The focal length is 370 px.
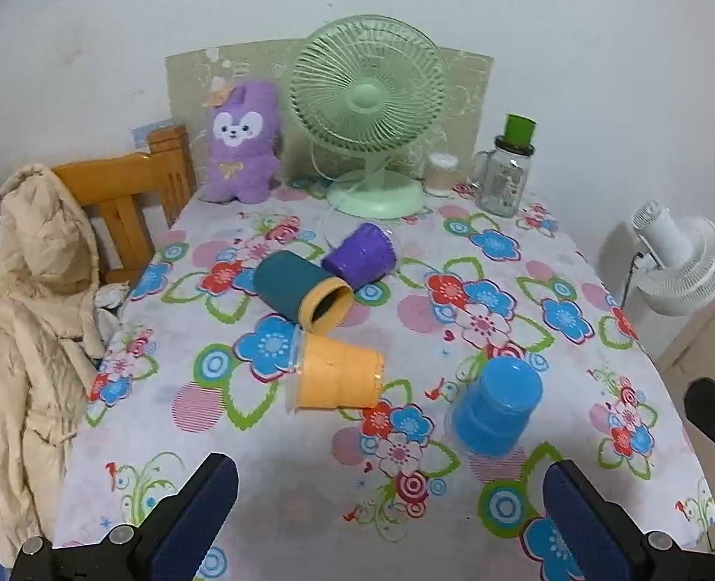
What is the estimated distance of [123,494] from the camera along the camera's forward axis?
25.1 cm

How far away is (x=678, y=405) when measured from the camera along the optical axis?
1.00m

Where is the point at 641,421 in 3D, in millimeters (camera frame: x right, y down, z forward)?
(331, 140, 316)

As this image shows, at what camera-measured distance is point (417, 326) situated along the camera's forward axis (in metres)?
0.42

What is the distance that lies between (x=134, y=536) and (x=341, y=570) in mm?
226

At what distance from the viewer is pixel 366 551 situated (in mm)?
233

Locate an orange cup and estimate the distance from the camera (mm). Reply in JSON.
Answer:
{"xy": [340, 374], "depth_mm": 300}

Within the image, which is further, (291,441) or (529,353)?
(529,353)

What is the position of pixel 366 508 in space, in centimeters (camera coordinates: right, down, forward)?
(0.5, 17.5, 26.1)

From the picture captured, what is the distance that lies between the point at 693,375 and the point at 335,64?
5.024 ft

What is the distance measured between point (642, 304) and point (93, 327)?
1.51m

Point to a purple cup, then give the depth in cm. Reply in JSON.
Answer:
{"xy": [361, 254], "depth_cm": 43.0}

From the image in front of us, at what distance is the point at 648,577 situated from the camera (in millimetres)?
40

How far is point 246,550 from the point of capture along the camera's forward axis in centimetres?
22.8

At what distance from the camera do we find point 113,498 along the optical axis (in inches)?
9.67

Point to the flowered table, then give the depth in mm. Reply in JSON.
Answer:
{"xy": [325, 509], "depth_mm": 260}

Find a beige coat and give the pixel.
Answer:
[31, 305]

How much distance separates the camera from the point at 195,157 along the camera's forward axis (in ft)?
2.21

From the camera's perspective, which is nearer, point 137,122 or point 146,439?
point 146,439

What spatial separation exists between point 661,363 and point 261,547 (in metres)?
1.60

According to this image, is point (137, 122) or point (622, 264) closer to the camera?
point (137, 122)

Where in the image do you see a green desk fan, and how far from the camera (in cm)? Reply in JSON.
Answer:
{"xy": [367, 113], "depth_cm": 45.0}

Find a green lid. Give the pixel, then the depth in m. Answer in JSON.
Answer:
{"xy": [519, 130], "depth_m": 0.544}
